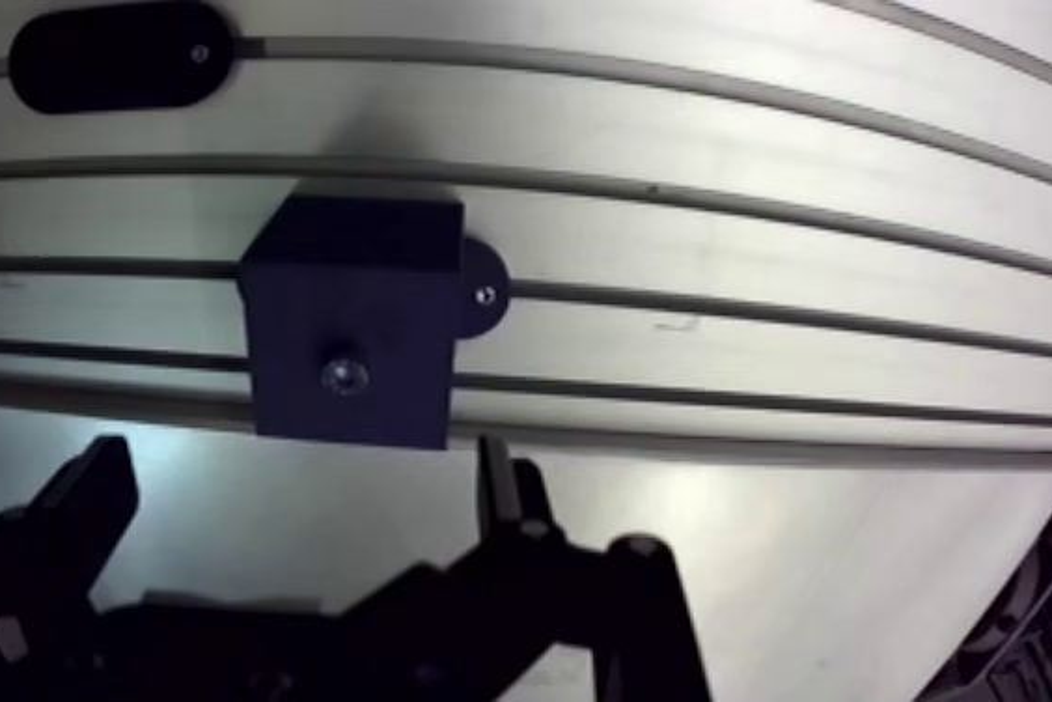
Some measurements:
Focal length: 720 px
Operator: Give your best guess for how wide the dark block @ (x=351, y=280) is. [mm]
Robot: 74
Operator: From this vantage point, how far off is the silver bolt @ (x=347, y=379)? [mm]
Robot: 252
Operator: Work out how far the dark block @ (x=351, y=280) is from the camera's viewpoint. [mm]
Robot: 237
